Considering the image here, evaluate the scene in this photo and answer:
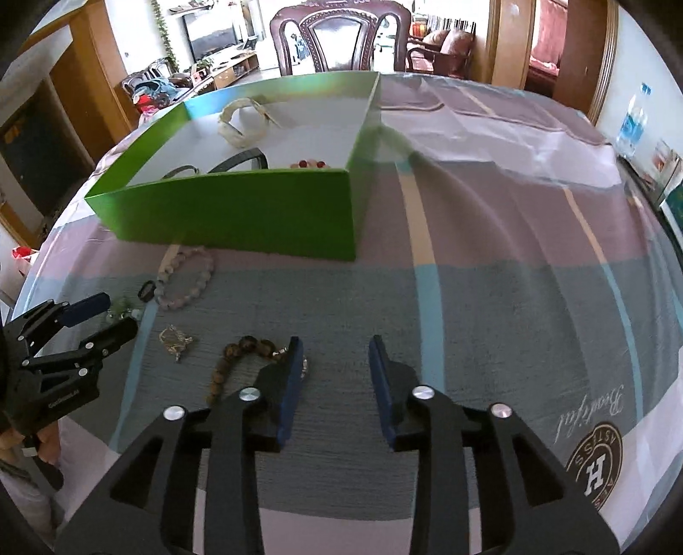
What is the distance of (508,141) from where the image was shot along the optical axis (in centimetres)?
25.2

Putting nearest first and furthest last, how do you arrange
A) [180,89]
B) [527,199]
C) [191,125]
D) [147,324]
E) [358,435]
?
[358,435], [147,324], [527,199], [191,125], [180,89]

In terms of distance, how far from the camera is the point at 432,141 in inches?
9.77

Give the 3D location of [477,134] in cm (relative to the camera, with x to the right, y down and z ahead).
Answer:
(17.1, -17.6, 25.4)

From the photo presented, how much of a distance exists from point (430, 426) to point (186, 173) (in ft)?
1.105

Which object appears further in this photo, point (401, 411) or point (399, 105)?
point (399, 105)

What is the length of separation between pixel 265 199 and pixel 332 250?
0.180 feet

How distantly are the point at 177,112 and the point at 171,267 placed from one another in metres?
0.243

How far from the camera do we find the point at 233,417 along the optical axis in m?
0.064

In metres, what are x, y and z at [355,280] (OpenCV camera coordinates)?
(0.012, 0.001, 0.170)

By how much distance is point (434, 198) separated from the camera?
0.662ft

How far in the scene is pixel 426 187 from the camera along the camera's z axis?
21.0cm

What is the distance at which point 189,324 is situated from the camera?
0.164 meters

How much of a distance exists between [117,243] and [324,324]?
26.4 centimetres

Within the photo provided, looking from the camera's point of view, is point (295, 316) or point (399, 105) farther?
point (399, 105)

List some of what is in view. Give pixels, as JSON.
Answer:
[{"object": "red bead strand", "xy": [308, 163]}]

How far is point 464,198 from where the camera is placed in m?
0.191

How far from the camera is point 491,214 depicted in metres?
0.179
